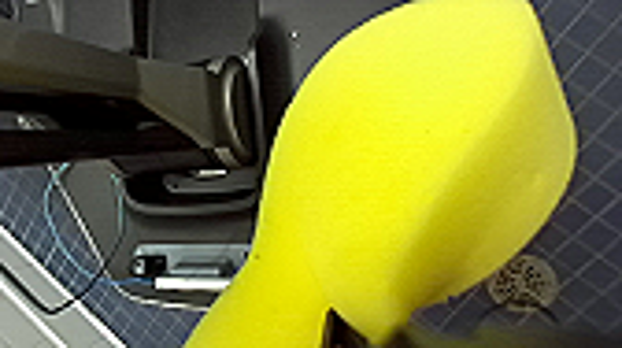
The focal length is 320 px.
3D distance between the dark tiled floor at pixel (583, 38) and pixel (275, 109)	554 mm.
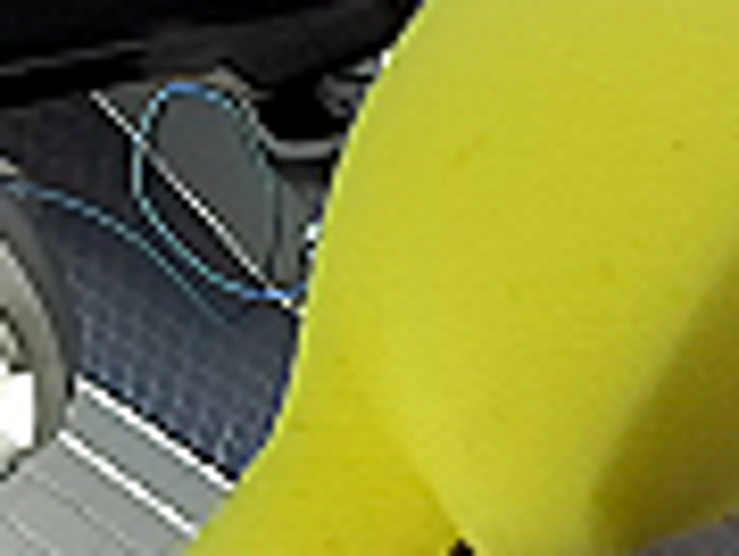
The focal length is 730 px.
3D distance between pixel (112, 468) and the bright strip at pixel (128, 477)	31 mm.
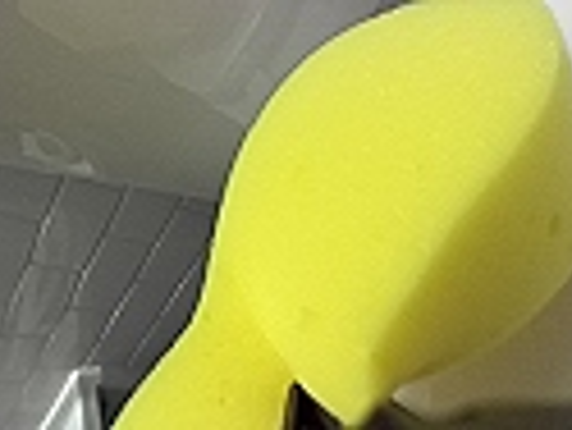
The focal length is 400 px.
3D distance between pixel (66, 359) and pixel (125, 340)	101 mm.
